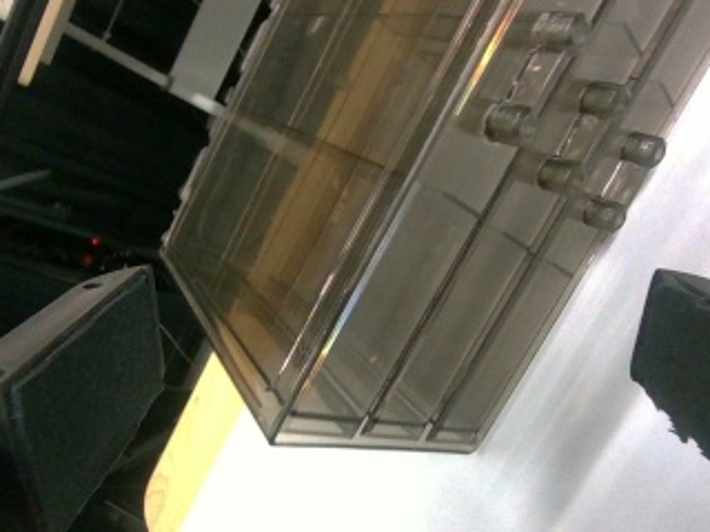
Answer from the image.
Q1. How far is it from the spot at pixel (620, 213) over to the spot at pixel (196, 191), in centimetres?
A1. 17.6 centimetres

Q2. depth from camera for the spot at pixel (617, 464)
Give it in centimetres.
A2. 16.3 centimetres

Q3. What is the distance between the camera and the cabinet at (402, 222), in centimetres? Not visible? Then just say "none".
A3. 12.8 centimetres

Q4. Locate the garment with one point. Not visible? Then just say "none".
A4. none

